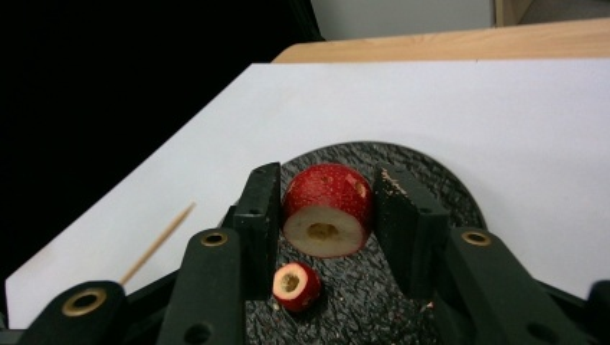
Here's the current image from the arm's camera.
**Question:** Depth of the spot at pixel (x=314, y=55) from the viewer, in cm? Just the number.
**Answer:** 53

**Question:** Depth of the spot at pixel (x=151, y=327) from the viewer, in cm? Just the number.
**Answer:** 6

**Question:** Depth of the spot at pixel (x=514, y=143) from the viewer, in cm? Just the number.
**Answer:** 23

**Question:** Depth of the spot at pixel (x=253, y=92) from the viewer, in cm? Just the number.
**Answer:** 52

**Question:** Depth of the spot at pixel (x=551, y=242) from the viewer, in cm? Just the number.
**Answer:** 17

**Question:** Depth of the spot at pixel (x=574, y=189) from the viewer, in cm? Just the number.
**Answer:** 19

